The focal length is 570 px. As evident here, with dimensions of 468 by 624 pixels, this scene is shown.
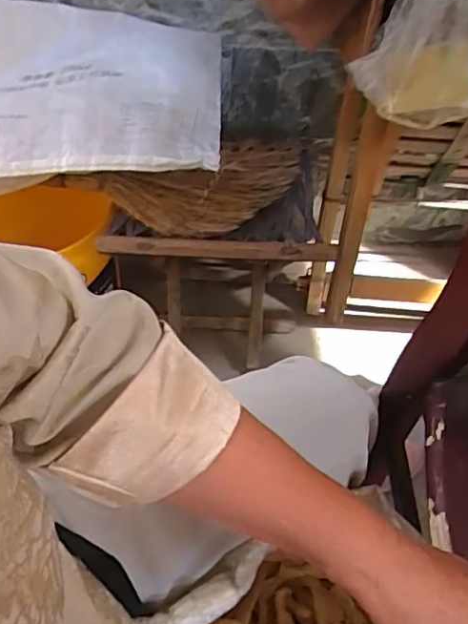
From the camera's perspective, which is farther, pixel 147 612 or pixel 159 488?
pixel 147 612

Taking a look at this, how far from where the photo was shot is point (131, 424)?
0.946 ft

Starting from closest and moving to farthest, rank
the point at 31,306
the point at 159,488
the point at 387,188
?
the point at 31,306, the point at 159,488, the point at 387,188

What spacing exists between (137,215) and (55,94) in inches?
7.70

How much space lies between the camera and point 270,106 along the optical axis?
0.980 metres

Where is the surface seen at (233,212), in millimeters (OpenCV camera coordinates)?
(-1, -135, 776)

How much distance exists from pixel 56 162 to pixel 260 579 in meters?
0.531

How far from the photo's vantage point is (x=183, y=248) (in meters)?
0.758

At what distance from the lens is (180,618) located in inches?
17.21

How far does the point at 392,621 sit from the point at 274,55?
0.861 m

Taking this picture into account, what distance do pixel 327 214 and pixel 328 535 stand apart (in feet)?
2.408

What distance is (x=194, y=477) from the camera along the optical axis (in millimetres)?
304

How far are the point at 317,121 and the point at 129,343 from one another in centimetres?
80.2

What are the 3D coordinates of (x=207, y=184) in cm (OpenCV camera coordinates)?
(-3.8, -18.0, 81.0)

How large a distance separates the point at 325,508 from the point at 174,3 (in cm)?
80.7

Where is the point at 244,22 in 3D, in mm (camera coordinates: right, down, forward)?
(16, -445, 877)

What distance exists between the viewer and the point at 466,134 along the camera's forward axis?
0.833 meters

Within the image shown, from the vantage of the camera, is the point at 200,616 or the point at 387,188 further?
the point at 387,188

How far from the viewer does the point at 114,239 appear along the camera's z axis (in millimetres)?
749

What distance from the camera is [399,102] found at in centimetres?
66.4

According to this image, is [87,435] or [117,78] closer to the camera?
[87,435]

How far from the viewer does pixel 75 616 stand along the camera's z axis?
280 millimetres

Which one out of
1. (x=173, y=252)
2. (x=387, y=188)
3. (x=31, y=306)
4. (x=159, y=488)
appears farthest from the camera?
(x=387, y=188)
